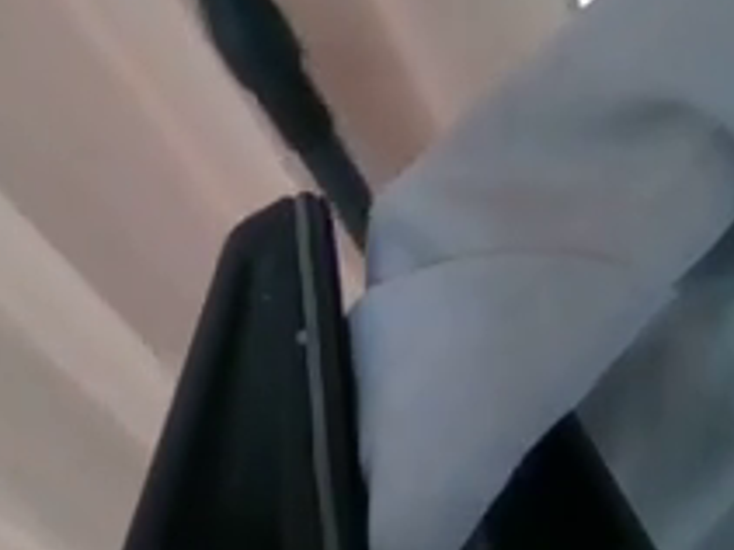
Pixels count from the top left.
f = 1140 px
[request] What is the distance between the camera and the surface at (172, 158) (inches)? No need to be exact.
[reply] 32 inches
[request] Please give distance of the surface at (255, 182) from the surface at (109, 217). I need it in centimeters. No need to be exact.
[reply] 13 centimeters
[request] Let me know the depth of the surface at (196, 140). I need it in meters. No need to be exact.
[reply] 0.83 meters
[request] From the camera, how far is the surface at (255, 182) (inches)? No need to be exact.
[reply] 35 inches
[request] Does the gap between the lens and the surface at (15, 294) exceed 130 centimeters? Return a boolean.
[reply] false
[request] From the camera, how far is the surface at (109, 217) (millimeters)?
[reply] 811 millimeters
